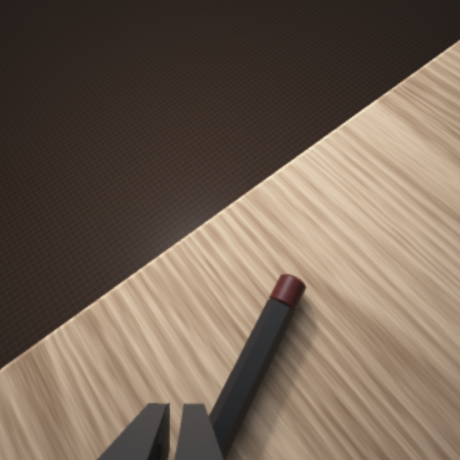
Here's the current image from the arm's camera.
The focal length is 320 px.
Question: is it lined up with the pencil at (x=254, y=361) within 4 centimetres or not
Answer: Yep

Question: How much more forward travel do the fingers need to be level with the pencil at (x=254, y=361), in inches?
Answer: Roughly 0.5 inches

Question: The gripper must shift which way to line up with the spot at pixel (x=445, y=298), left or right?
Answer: Right

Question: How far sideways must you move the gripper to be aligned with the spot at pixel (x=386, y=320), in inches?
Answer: 2.9 inches to the right

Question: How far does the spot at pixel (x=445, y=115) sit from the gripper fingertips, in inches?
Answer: Roughly 6.7 inches

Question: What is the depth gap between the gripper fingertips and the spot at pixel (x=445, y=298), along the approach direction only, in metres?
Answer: Roughly 0.027 metres

